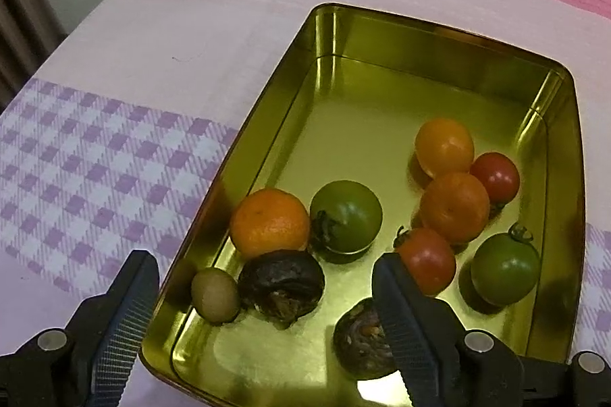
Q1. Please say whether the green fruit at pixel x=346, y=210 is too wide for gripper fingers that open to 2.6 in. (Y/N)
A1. N

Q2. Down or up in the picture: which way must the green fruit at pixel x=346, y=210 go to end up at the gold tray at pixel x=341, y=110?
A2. up

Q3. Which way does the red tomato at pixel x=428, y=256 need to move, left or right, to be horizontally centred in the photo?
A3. left

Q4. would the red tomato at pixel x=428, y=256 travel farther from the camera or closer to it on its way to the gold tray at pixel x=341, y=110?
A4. farther

